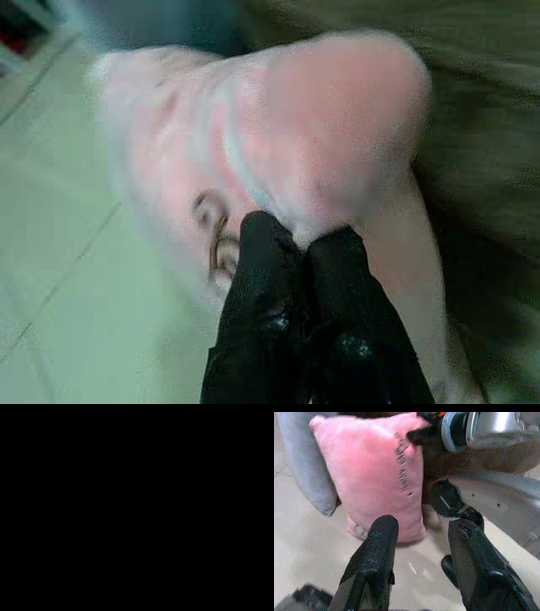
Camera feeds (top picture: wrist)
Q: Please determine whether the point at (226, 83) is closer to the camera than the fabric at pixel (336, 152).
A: No
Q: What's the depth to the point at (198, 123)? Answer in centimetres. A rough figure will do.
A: 12 cm
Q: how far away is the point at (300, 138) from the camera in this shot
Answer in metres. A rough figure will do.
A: 0.08 m
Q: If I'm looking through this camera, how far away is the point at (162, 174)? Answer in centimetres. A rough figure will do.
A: 14 cm
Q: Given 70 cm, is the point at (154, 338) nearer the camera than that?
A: Yes
